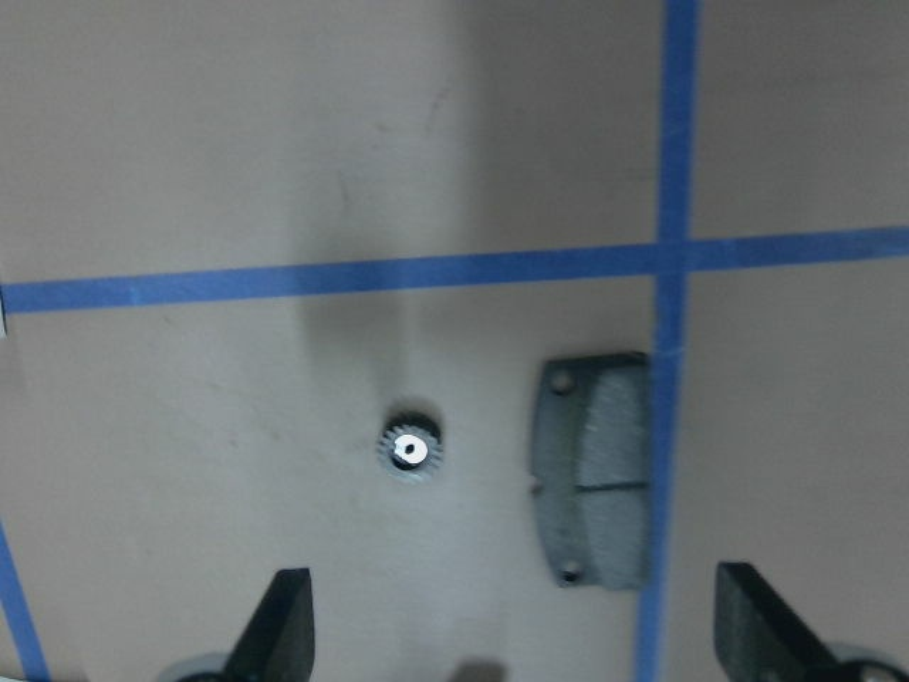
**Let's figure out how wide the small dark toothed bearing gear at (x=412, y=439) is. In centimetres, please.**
2.3 centimetres

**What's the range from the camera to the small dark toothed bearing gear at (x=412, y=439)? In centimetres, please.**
23.9 centimetres

